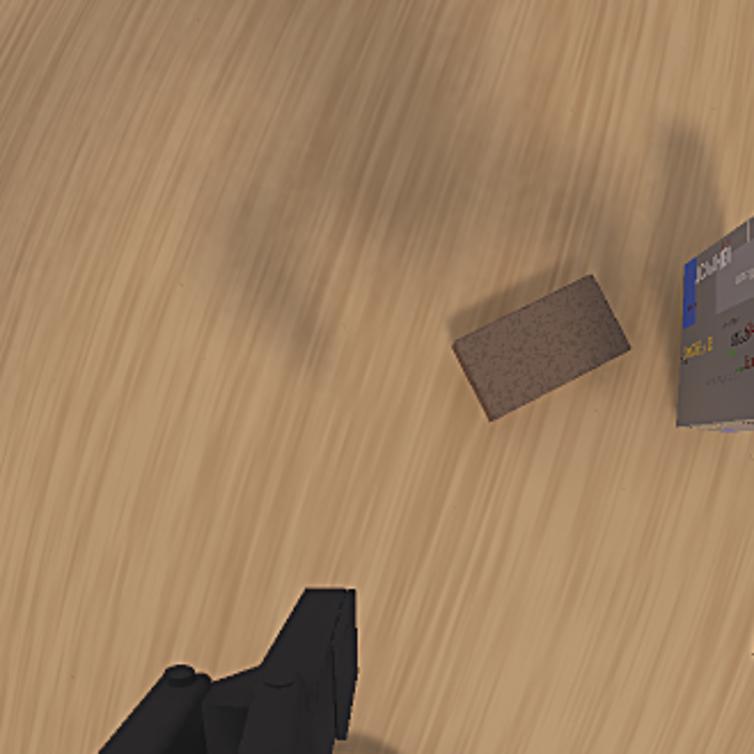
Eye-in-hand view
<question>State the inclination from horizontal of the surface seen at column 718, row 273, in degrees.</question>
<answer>90°</answer>
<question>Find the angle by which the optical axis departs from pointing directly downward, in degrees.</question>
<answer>7°</answer>
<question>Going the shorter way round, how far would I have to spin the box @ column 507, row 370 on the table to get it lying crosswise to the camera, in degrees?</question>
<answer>27°</answer>
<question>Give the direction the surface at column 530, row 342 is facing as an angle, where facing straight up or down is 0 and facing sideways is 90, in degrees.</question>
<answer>0°</answer>
